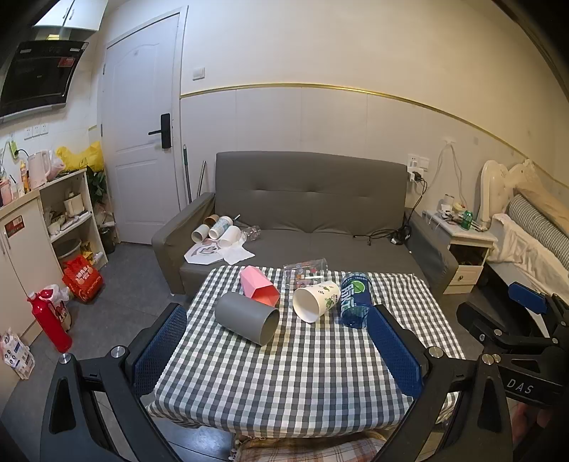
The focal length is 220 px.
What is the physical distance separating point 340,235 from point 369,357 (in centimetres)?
96.0

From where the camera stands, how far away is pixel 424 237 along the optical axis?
95.6 cm

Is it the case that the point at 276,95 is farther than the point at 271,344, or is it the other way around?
the point at 276,95

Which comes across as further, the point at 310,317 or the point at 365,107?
the point at 365,107

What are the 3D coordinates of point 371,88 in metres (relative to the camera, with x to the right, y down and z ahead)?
(0.577, -0.943, 0.988)

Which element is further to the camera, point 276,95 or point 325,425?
point 276,95

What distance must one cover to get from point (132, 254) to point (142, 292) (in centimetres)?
59.5

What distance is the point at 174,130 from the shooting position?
4.127 ft

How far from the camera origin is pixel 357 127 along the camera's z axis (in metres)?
1.125

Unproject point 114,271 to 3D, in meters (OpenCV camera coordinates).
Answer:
(-1.287, 0.221, 1.387)

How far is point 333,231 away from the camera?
49.49 inches

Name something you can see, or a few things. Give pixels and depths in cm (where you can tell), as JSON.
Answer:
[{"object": "red bag", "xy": [82, 279]}, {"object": "nightstand", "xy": [466, 245]}, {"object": "pink faceted cup", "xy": [258, 286], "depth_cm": 42.1}, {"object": "blue cup", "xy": [356, 299], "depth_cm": 38.4}, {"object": "grey sofa", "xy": [309, 213], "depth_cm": 125.3}, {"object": "grey cup", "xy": [247, 318], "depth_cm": 34.4}]

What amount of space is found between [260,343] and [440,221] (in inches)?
51.65

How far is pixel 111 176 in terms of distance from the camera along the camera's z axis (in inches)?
58.04

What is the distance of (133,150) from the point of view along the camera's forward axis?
1.349m

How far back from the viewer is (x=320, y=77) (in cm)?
101.2

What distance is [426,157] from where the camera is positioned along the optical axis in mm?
1116

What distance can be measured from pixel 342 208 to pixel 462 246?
3.052 feet
